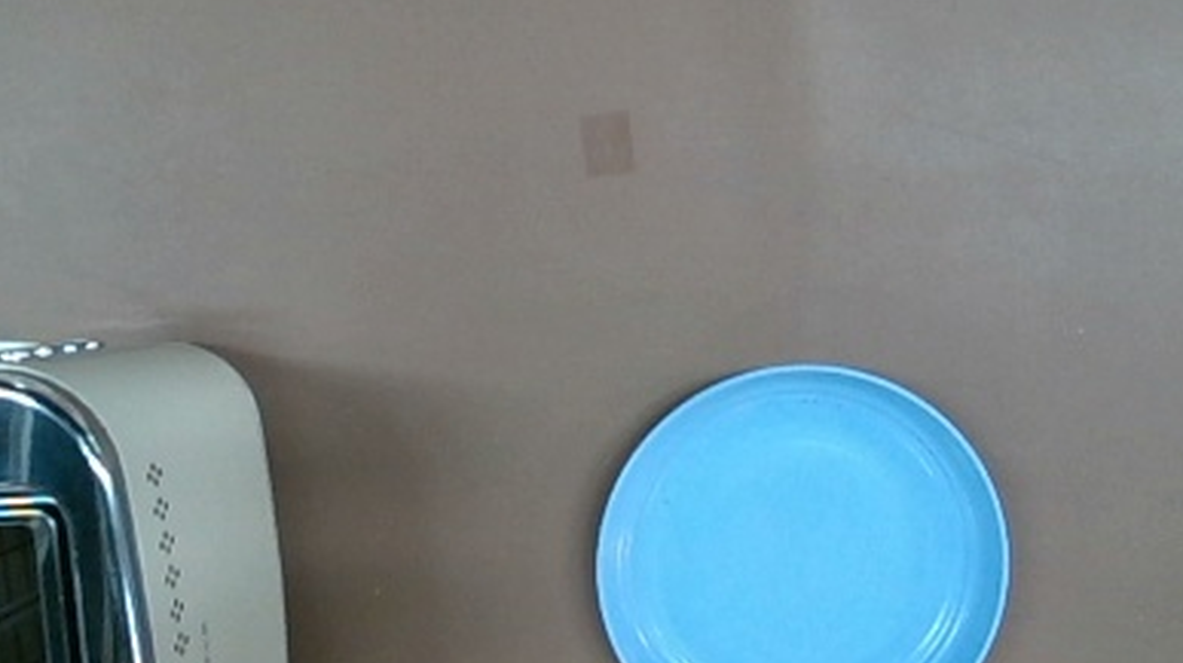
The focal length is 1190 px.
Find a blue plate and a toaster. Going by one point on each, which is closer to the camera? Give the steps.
Blue plate: at (802, 548), depth ≈ 58.6 cm
Toaster: at (68, 508), depth ≈ 41.2 cm
Depths: 41.2 < 58.6
Closer: toaster
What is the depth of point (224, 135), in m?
0.577
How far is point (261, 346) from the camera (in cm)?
58.8
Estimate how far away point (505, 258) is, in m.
0.581
